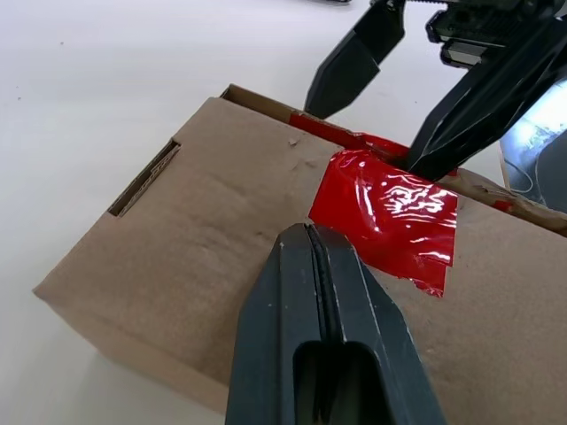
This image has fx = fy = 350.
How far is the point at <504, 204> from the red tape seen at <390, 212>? About 1.8 inches.
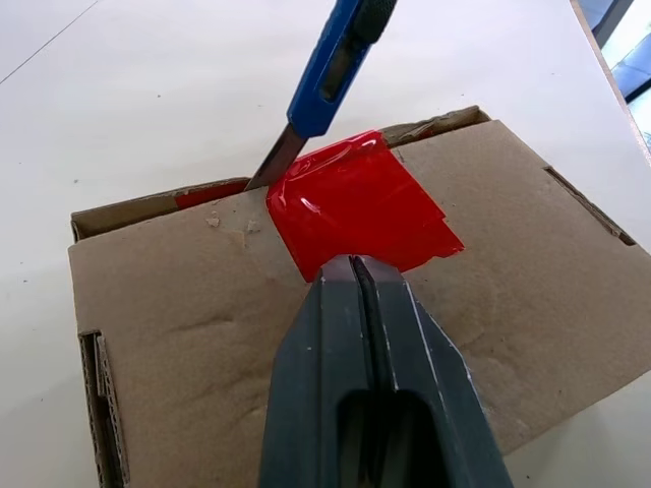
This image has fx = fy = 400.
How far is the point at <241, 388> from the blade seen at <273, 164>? About 2.4 inches.
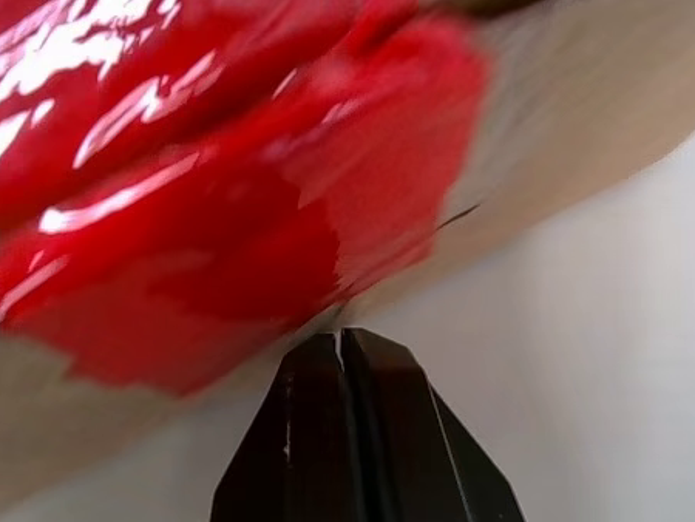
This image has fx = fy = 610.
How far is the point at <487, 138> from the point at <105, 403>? About 2.1 inches.
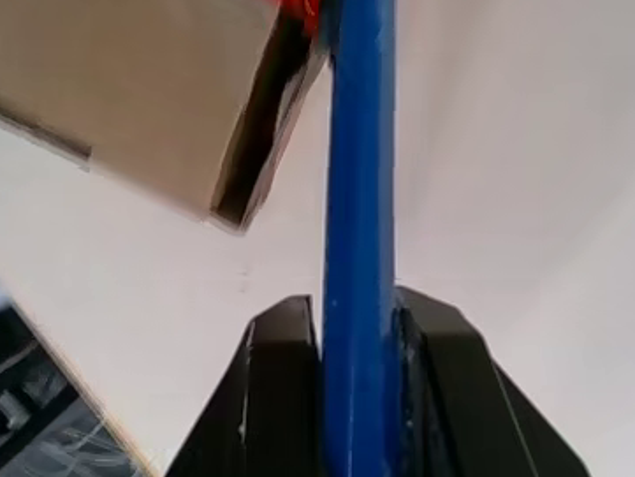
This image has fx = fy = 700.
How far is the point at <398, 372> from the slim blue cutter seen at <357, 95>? About 1.3 inches.
